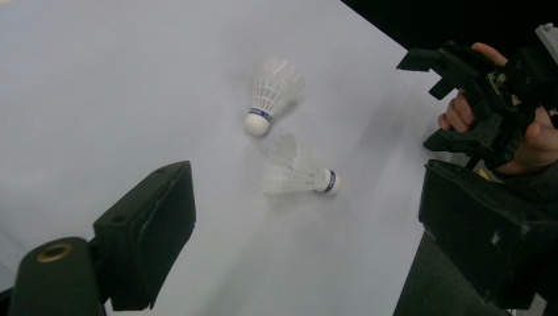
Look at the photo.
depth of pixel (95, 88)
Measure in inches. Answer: That's 11.1 inches.
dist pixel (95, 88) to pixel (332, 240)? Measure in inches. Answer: Estimated: 11.1 inches.
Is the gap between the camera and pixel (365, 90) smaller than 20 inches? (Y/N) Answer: Y.
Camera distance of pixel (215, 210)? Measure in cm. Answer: The depth is 26.6 centimeters.
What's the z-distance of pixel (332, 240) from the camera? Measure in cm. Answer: Close to 28.9 centimeters.
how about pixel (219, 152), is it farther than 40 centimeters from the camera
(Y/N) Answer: N.
